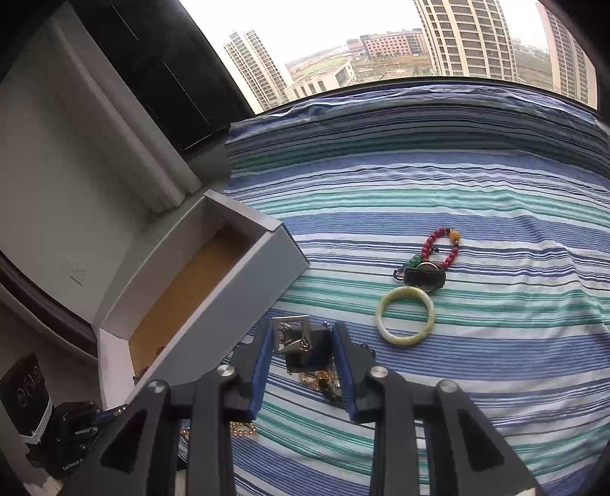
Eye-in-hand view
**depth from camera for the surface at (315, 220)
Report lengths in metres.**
Close to 0.448 m.

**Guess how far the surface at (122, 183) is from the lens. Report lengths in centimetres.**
It's 83.5 cm away.

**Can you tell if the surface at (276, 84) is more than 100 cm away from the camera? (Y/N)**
N

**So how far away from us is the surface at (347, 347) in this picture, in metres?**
Roughly 0.094 m from the viewpoint.

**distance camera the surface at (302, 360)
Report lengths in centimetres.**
The surface at (302, 360) sits about 11.0 cm away.

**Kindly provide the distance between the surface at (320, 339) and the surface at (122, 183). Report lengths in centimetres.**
About 121.3 cm.

